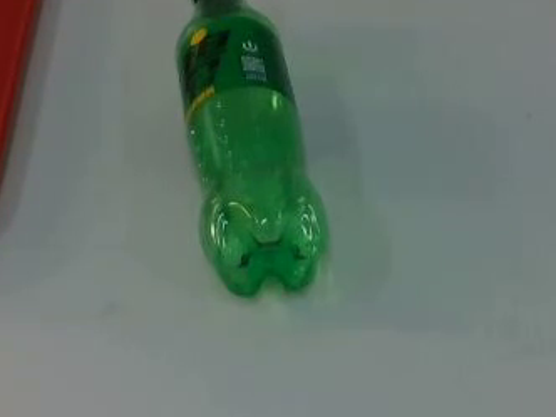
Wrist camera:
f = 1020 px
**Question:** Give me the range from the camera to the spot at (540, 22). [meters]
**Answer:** Roughly 0.648 meters.

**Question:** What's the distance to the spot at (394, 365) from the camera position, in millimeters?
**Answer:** About 473 millimeters from the camera.

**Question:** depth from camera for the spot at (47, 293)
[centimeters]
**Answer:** 51.3 centimeters from the camera.

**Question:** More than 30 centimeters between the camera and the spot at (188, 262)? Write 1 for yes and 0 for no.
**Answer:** 1

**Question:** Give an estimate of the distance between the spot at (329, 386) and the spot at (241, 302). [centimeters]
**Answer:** ~6.6 centimeters

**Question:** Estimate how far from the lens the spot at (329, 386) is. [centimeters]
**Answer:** The depth is 46.6 centimeters.

